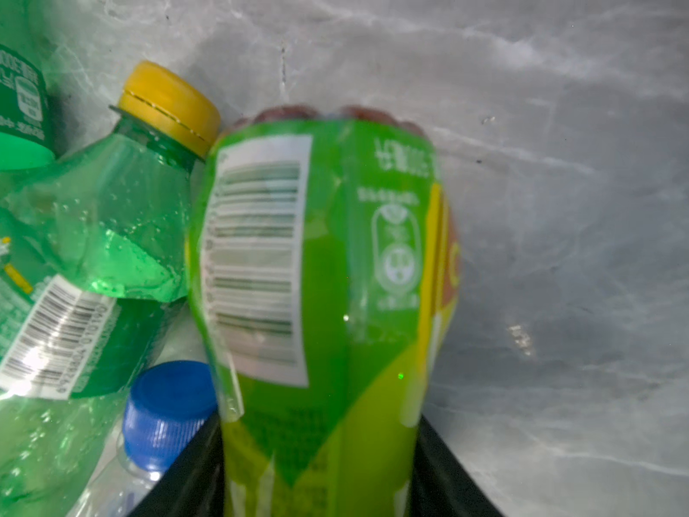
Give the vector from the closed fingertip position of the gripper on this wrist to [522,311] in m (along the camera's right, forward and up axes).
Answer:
(0.073, 0.015, 0.031)

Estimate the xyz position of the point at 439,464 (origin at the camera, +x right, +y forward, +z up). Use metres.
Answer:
(0.021, 0.070, -0.044)

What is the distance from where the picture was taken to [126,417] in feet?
0.274

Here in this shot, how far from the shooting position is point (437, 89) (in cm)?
10.5

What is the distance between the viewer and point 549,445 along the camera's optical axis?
0.113 metres

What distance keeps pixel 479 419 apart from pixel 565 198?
79 mm

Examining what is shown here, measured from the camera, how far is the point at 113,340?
77 mm

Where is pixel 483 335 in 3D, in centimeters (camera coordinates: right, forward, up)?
(5.0, 11.2, -2.6)

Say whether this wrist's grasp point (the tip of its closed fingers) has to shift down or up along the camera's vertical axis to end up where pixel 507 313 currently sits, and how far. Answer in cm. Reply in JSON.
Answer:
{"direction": "up", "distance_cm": 3.0}

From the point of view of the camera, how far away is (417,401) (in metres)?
0.067

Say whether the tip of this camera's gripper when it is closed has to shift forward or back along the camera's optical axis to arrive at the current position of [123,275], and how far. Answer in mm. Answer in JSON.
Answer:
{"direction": "back", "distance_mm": 19}

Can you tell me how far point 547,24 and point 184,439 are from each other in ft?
0.549

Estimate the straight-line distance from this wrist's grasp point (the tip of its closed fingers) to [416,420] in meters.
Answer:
0.038

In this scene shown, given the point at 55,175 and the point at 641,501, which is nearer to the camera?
the point at 55,175

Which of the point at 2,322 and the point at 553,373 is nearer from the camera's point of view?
the point at 2,322

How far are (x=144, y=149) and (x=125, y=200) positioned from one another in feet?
0.058

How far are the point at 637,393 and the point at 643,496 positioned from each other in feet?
0.110

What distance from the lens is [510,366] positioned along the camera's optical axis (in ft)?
0.367

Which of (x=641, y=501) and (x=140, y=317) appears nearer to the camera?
(x=140, y=317)

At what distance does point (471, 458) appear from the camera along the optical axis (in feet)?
0.381

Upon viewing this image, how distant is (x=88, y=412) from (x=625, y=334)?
0.563 feet

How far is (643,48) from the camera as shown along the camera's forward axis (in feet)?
0.325

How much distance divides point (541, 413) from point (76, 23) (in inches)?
9.59

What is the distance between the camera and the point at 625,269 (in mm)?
105

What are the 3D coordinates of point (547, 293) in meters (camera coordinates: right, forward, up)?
(0.070, 0.108, -0.011)
